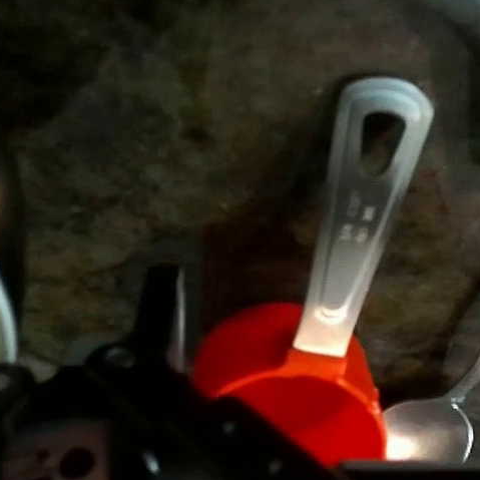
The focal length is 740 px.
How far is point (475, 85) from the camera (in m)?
0.156
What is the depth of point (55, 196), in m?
0.185
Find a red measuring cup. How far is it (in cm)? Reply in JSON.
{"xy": [279, 359], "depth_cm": 18.1}
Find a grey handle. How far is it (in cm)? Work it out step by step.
Position in the image: (364, 196)
Endpoints: (337, 356), (392, 78)
Apparent size = √((392 − 337)² + (356 − 78)²) = 283 px
Actual size ≈ 6.7 cm
Depth = focal length × actual size / apparent size = 740 × 6.7 / 283 = 17.5 cm
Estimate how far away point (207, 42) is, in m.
0.153
